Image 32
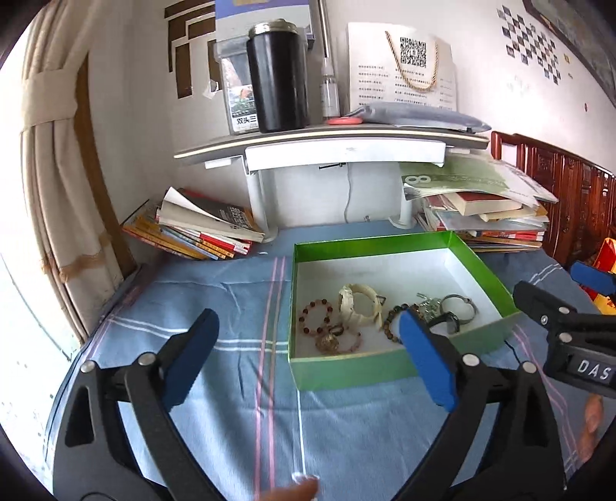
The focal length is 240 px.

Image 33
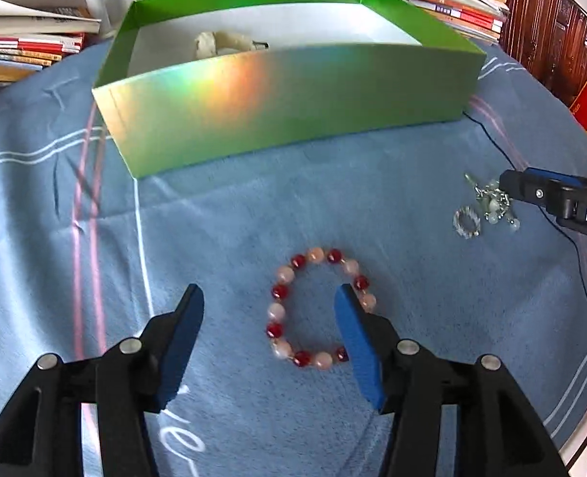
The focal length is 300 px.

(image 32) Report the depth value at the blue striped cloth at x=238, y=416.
Approximately 20.3 centimeters.
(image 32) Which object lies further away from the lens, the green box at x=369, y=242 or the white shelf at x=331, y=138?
The green box.
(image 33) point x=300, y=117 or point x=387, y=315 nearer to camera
Point x=387, y=315.
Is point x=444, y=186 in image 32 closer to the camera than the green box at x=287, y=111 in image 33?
Nope.
